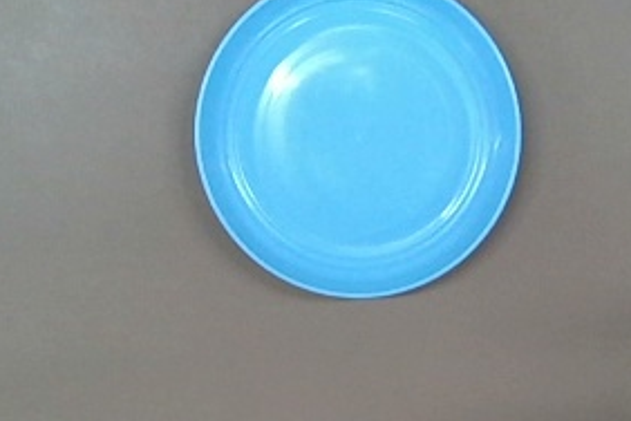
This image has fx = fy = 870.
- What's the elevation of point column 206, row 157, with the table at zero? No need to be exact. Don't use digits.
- two centimetres
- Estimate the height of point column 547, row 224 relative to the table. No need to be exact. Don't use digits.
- zero centimetres
